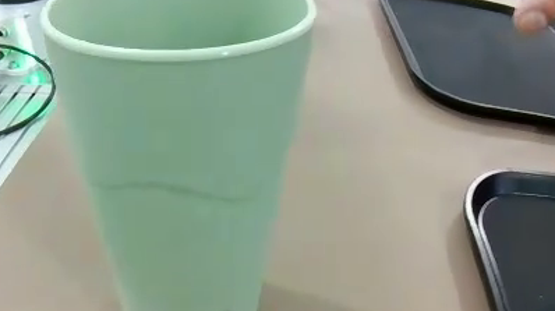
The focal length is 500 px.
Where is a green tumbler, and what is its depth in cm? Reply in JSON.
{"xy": [180, 62], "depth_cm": 11.9}
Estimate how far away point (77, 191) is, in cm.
33.5
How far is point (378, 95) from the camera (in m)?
0.431
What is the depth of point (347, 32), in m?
0.543
